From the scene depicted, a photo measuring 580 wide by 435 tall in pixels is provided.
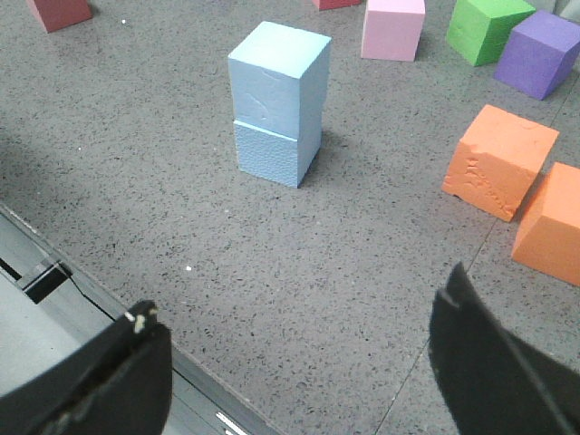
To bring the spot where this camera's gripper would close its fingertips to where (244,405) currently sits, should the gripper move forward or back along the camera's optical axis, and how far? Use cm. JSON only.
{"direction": "forward", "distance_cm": 17.5}

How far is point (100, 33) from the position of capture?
0.571 m

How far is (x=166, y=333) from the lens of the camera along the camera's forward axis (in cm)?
11.3

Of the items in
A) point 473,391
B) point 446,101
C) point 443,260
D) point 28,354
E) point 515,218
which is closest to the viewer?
point 473,391

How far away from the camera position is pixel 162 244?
36.9 centimetres

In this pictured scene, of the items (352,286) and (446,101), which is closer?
(352,286)

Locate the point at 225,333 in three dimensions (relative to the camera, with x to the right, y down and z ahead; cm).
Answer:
(-4.4, 9.1, 31.9)

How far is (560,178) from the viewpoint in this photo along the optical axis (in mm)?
334

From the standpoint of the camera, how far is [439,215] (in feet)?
1.273

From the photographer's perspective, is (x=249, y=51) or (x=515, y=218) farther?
(x=515, y=218)

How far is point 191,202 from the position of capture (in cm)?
39.6

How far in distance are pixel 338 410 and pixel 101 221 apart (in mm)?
244

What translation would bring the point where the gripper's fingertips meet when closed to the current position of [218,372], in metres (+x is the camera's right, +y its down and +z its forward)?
(-0.049, 0.079, 0.186)

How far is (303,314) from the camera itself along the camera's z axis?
32.9 cm

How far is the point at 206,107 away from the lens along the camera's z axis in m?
0.480

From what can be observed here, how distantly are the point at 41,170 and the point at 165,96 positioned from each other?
0.148 meters

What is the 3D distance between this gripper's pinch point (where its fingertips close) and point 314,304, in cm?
22.2

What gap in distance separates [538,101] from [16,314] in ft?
4.002

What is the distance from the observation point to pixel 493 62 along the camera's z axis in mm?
531

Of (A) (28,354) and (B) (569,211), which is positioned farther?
(A) (28,354)

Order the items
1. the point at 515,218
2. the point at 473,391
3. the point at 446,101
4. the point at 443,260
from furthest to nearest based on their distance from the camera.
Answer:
the point at 446,101, the point at 515,218, the point at 443,260, the point at 473,391

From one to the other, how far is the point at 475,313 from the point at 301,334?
0.764 feet

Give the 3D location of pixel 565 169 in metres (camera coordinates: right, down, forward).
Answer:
(0.210, -0.029, 0.341)

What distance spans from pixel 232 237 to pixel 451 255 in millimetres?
179

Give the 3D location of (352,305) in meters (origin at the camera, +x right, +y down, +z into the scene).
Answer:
(0.048, 0.074, 0.333)

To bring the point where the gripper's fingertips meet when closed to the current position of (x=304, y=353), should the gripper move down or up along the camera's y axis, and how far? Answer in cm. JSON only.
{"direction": "down", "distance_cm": 7.0}

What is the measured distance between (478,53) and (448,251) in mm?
274
